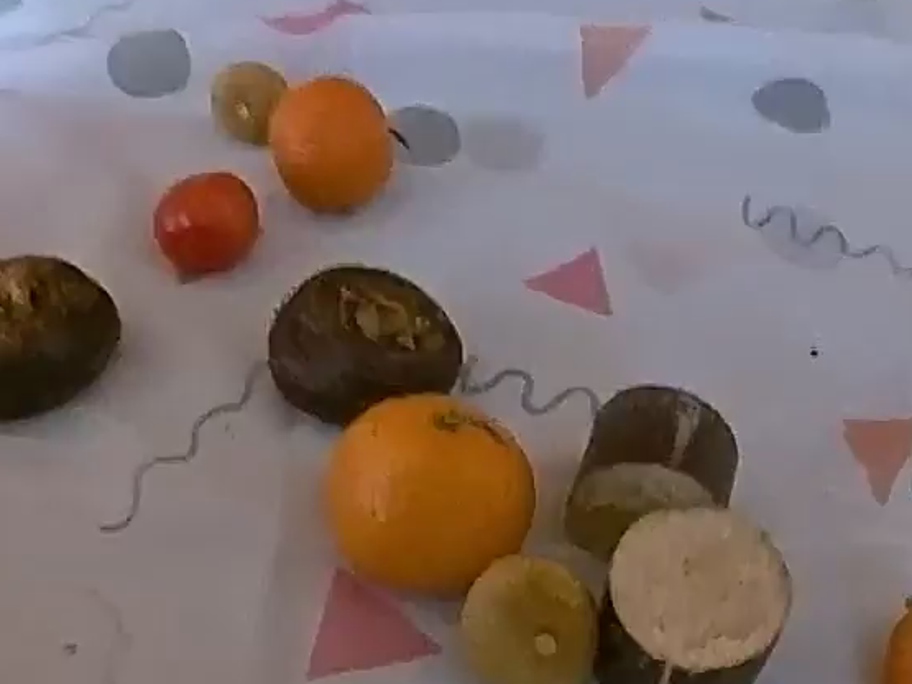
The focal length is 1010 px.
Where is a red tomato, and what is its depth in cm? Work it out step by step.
Position in the image: (204, 219)
Edges: (155, 240), (256, 206)
Size in pixels = sqrt((256 - 155)^2 + (240 - 206)^2) = 107 px
Physical size: about 2.9 cm
Distance from the camera = focal length * physical size / size in pixels = 1010 * 2.9 / 107 = 27.4 cm
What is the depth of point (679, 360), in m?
0.24
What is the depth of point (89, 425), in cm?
23.6
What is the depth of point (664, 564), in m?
0.17
